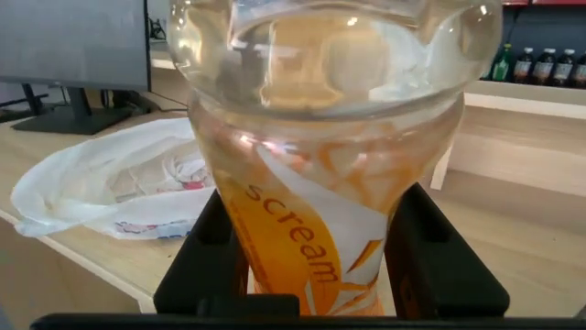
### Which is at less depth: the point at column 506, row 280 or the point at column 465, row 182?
point at column 506, row 280

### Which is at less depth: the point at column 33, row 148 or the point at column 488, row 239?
point at column 488, row 239

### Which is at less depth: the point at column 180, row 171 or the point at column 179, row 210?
point at column 179, row 210

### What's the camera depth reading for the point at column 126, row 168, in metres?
0.566

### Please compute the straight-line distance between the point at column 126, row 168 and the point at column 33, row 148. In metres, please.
0.336

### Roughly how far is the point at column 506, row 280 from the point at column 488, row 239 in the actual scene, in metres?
0.077

